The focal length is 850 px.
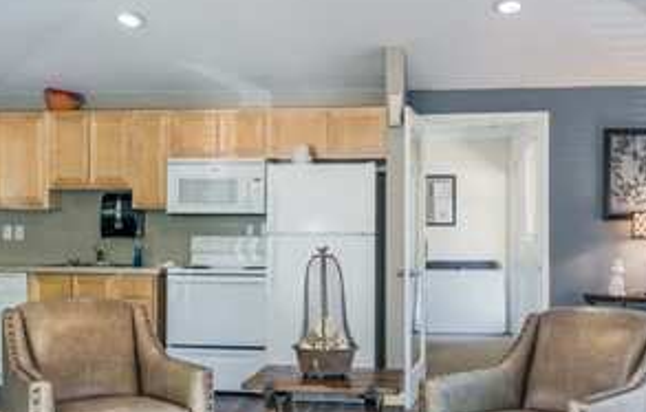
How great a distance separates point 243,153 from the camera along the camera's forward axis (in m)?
6.35

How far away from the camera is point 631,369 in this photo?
3302 mm

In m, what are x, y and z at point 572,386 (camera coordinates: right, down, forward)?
(1.01, 0.74, 3.42)

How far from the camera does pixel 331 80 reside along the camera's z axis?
6481 millimetres

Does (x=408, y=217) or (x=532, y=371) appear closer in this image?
(x=532, y=371)

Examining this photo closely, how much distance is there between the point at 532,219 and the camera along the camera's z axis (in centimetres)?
677

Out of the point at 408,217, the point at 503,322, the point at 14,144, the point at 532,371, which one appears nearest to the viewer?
the point at 532,371

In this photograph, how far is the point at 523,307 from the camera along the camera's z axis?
23.2ft

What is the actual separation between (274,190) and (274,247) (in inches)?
15.9

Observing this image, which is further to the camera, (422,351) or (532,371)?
(422,351)

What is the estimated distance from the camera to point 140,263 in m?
6.69

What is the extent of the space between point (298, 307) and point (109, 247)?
183 cm

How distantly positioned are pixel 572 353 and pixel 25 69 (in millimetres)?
4731

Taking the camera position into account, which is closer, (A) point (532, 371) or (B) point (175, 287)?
(A) point (532, 371)

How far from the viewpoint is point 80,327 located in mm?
3728

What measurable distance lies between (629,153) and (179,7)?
334 cm

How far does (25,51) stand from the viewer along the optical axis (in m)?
6.19

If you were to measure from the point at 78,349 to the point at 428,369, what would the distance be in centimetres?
420

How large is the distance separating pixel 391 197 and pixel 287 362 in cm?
136

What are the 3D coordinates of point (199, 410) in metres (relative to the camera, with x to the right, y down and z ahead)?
(-0.50, 0.83, 3.39)

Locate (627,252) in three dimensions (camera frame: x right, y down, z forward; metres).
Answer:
(2.20, 0.34, 6.12)

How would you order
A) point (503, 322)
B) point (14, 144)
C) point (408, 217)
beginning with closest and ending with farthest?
point (408, 217) → point (14, 144) → point (503, 322)

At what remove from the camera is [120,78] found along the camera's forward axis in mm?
6566
